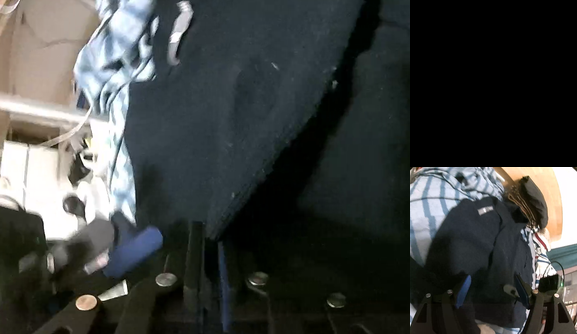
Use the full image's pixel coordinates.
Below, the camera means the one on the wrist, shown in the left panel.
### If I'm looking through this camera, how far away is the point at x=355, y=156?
The camera is 12.4 centimetres from the point at x=355, y=156.

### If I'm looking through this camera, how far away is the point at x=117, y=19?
The camera is 28.9 centimetres from the point at x=117, y=19.

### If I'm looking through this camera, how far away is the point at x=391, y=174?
The camera is 10.9 centimetres from the point at x=391, y=174.

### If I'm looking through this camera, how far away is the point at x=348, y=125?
The camera is 12.6 centimetres from the point at x=348, y=125.

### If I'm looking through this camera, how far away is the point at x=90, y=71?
The camera is 36.6 centimetres from the point at x=90, y=71.

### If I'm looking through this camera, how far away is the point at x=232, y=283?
The camera is 8.0 centimetres from the point at x=232, y=283.

